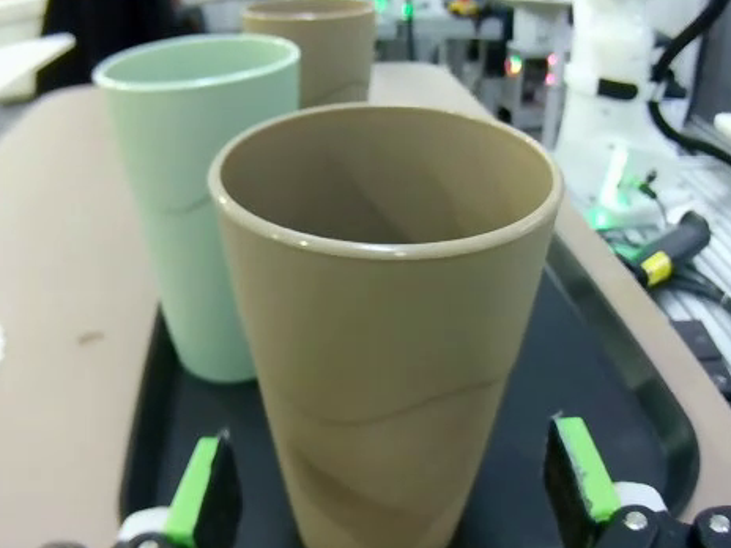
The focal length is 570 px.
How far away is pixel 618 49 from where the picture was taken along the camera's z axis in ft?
2.069

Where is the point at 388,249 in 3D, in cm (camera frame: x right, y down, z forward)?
(0.4, -0.4, 10.4)

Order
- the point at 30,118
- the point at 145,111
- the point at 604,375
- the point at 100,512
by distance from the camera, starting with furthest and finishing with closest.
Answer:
the point at 30,118
the point at 604,375
the point at 100,512
the point at 145,111

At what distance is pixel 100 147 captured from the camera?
22.06 inches

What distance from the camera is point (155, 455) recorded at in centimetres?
24.4

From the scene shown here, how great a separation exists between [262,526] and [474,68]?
221.3cm

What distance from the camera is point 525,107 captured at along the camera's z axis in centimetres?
288.2

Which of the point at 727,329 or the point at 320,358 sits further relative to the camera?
the point at 727,329

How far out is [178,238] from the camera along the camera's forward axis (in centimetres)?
23.1

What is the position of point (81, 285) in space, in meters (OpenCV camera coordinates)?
(-0.193, 0.009, 0.359)

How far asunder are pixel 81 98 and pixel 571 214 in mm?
662

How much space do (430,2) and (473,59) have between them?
316 millimetres

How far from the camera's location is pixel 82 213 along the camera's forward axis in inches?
17.39

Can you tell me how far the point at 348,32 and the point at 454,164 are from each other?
185 mm

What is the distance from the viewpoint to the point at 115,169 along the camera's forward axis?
0.512m

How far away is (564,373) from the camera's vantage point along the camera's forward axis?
295mm

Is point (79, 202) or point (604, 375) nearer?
point (604, 375)

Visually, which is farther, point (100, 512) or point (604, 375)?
point (604, 375)

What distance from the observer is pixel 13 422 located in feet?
0.847

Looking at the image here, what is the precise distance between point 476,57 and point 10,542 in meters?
2.240

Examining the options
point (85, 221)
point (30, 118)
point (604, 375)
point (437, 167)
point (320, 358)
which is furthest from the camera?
point (30, 118)

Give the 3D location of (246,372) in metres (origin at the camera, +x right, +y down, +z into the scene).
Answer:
(-0.060, 0.050, 0.286)

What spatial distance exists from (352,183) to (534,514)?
6.26 inches
